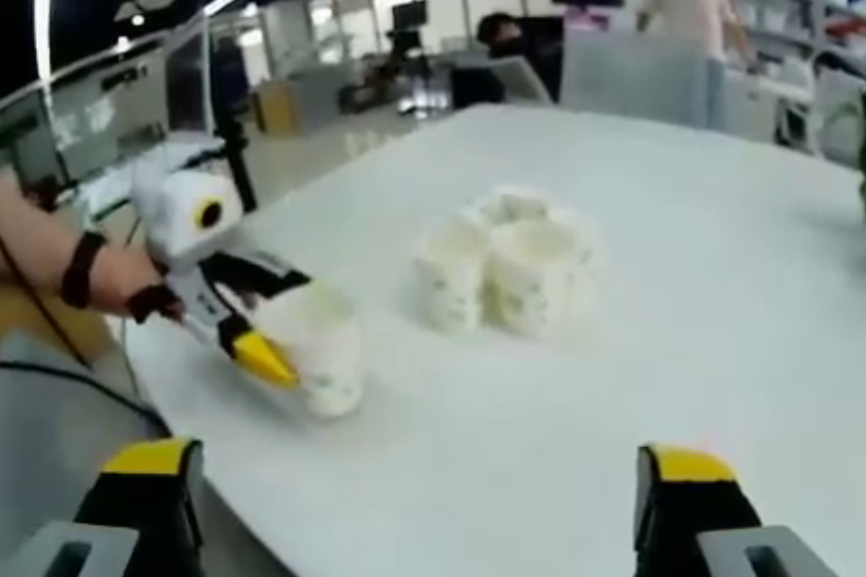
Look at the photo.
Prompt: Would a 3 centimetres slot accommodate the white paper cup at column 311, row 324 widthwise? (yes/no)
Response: no

